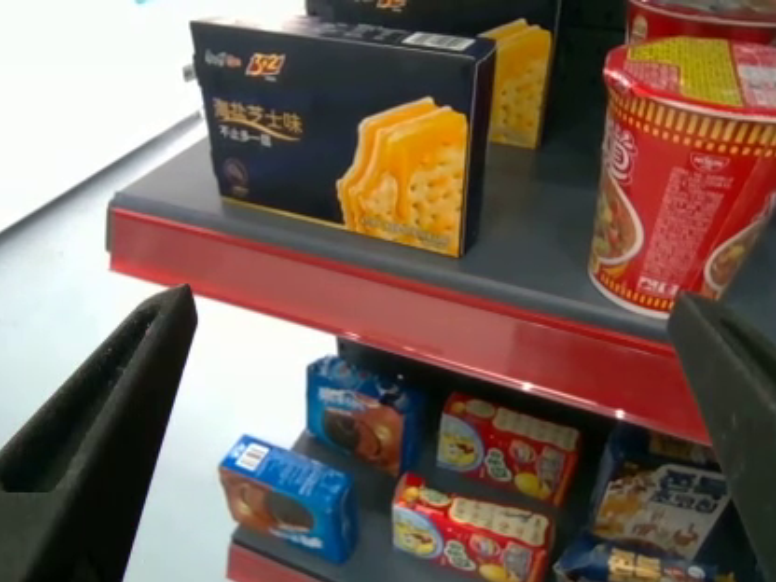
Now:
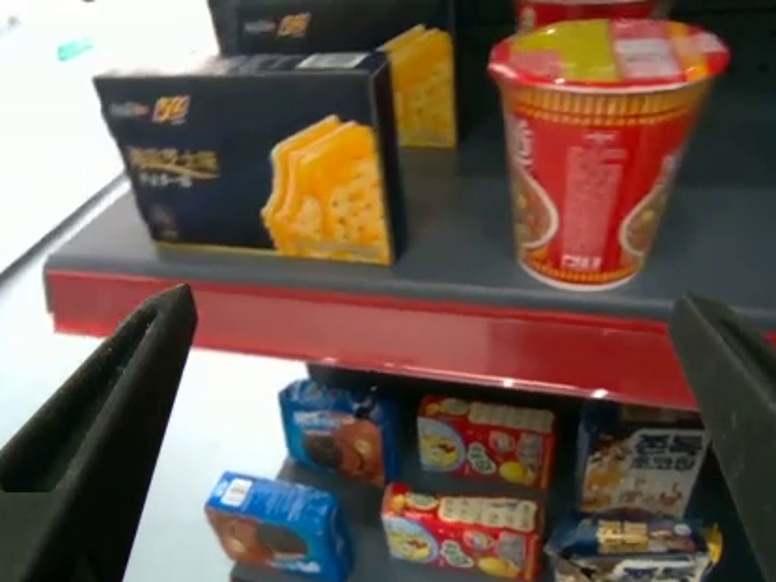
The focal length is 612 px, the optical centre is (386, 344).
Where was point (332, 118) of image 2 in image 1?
[428, 100]
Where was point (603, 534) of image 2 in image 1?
[615, 563]
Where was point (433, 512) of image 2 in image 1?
[444, 510]
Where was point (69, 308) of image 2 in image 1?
[127, 249]
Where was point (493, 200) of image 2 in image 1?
[569, 209]
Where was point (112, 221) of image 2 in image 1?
[185, 167]
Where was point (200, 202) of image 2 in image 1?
[276, 164]
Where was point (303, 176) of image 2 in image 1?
[386, 154]
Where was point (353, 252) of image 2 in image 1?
[421, 239]
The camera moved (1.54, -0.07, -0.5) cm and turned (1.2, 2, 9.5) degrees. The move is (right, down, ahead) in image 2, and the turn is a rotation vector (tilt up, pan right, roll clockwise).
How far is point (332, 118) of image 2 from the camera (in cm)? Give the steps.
In image 1: (428, 100)
Lens distortion: small
Without the rotation = (428, 100) rotated by (-1.2, -2, -9.5) degrees = (367, 113)
Disparity in x = 367 - 332 = 35 px
Pixels from centre = 367 - 386 = -19 px
Depth = (focal length * move right - pixels from centre * move ahead) / disparity = (612 * 1.54 - (-19) * (-0.5)) / 35 = (942.48 - 9.5) / 35 = 932.98 / 35 = 26.7 cm
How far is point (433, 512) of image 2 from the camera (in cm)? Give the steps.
In image 1: (444, 510)
Lens distortion: small
Without the rotation = (444, 510) rotated by (-1.2, -2, -9.5) degrees = (451, 513)
Disparity in x = 451 - 433 = 18 px
Pixels from centre = 451 - 386 = 65 px
Depth = (focal length * move right - pixels from centre * move ahead) / disparity = (612 * 1.54 - 65 * (-0.5)) / 18 = (942.48 - (-32.5)) / 18 = 974.98 / 18 = 54.2 cm
